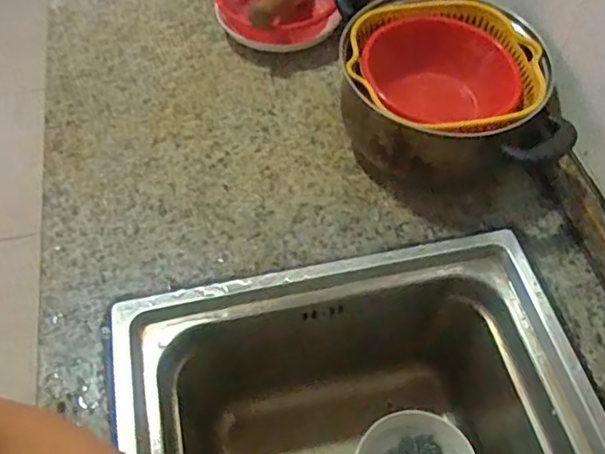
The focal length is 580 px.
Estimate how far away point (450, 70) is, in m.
0.641
